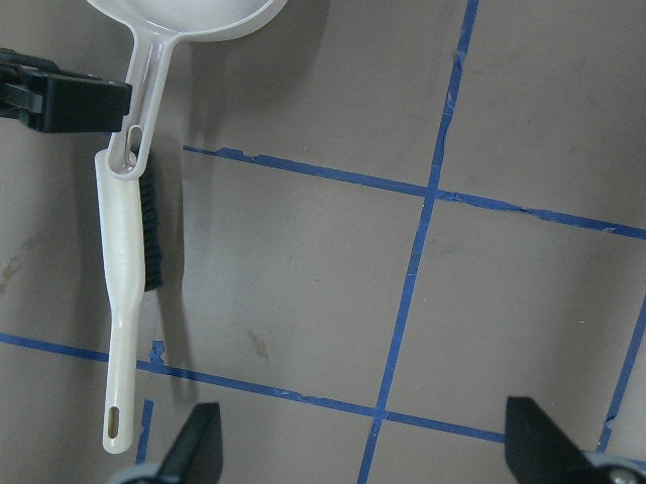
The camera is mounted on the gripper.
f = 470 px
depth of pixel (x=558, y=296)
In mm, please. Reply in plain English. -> It's roughly 474 mm from the lens.
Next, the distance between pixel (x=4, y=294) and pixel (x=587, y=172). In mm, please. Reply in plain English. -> I get 612 mm.
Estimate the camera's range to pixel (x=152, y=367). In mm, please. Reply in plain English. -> The camera is 505 mm from pixel (x=152, y=367).
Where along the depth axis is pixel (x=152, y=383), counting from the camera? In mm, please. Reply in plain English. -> The camera is 508 mm from pixel (x=152, y=383).
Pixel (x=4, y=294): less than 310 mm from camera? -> No
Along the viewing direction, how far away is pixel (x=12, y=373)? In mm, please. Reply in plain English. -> The camera is 513 mm from pixel (x=12, y=373).
